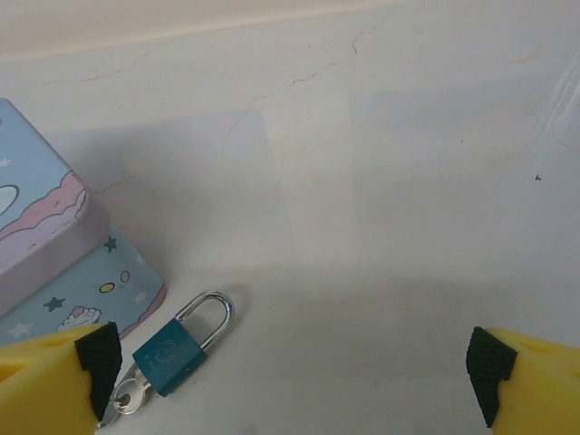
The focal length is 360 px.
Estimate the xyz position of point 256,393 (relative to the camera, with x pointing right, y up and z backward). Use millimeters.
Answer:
(-14, -74, -149)

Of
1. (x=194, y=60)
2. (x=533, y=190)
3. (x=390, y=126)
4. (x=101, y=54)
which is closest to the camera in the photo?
(x=533, y=190)

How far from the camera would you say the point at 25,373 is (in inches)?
2.65

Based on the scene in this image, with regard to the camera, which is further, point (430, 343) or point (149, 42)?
point (149, 42)

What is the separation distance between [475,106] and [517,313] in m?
0.148

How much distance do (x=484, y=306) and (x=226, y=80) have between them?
26.3cm

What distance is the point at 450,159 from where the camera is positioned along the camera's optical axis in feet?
0.700

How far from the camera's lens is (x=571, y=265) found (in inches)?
6.37

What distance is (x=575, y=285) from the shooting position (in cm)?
15.6

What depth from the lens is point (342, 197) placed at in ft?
0.682

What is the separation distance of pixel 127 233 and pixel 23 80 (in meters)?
0.291

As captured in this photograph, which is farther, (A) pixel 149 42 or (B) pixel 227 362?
(A) pixel 149 42

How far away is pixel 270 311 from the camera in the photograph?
171 mm

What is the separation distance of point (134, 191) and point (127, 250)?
0.095 m

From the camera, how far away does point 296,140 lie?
24.6cm

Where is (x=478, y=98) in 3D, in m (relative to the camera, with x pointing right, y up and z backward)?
(0.132, 0.083, -0.244)

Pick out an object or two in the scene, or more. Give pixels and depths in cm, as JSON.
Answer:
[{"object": "cartoon tin", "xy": [54, 263], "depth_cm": 12.8}, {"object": "table", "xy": [381, 181], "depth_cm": 21.1}]

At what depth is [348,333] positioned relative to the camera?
0.520 feet
